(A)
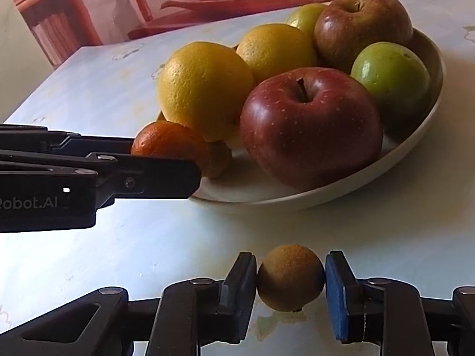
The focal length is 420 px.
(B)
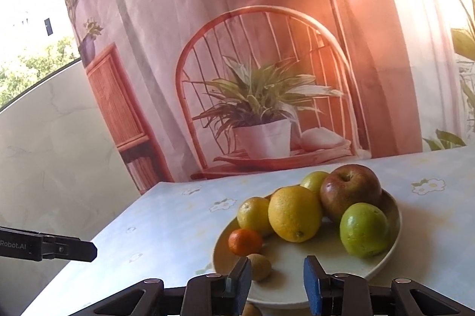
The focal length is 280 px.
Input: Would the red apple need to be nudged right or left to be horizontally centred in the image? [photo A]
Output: left
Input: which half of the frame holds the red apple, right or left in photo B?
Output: right
